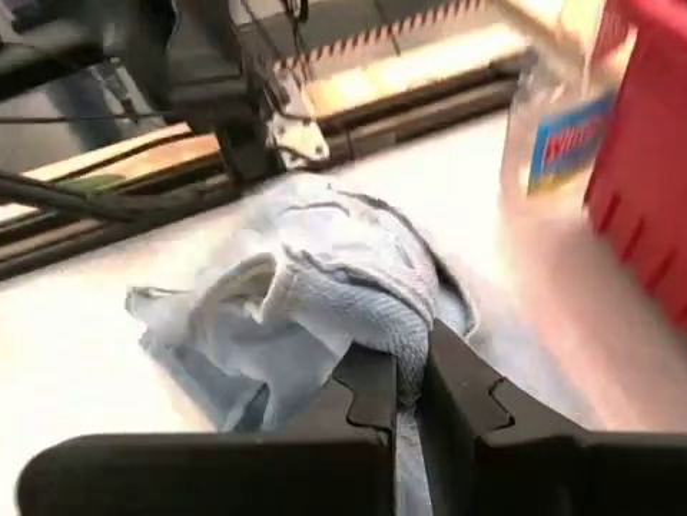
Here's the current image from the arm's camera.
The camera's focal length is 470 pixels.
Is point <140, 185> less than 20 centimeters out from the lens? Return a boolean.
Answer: False
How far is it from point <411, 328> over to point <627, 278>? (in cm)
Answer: A straight line from point <411, 328> to point <627, 278> would be 38.4 centimeters long.
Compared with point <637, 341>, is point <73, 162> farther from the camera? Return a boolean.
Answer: True
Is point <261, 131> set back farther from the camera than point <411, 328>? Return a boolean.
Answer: True
